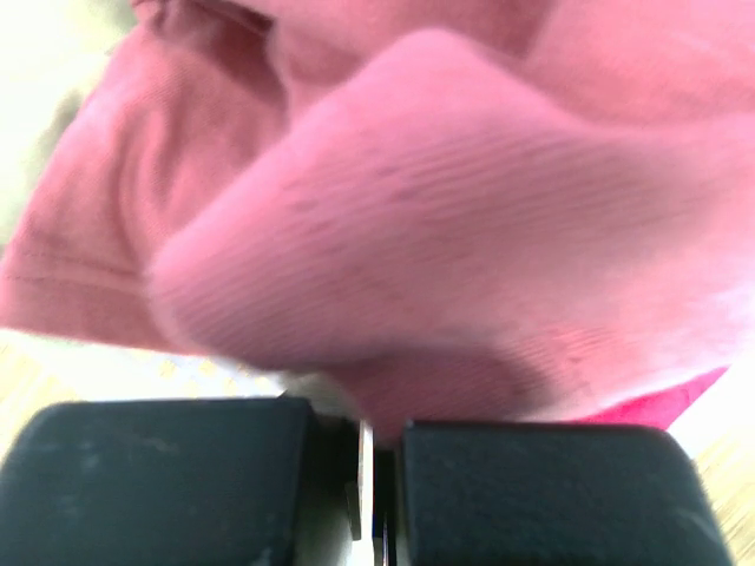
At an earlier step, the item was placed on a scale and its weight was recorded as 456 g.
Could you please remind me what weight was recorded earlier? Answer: The recorded weight was 456 g.
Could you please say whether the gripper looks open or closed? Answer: Almost fully closed
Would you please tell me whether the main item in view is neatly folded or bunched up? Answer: Bunched up
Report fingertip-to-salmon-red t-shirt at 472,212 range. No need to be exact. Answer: approx. 9 cm
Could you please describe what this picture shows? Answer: A reddish-pink piece of fabric is bunched up in front of two dark gripper fingers, above a bright, pale surface.
